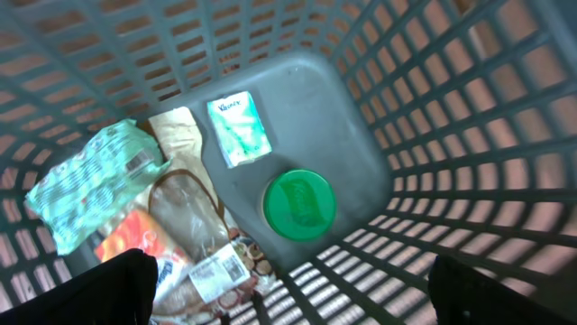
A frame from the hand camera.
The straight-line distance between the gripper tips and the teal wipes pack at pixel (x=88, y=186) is 254 millimetres.
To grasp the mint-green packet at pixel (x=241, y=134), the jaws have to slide left.
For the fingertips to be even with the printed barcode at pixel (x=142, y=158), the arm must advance 179 millimetres.
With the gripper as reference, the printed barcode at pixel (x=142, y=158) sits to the left.
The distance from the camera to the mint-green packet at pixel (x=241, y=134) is 321 millimetres.
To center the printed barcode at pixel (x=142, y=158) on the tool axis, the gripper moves 139 millimetres to the left and 45 millimetres down.
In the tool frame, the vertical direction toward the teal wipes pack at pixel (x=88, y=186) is down.
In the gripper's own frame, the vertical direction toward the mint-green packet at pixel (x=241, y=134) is down.
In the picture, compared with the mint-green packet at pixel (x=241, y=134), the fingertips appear lower.
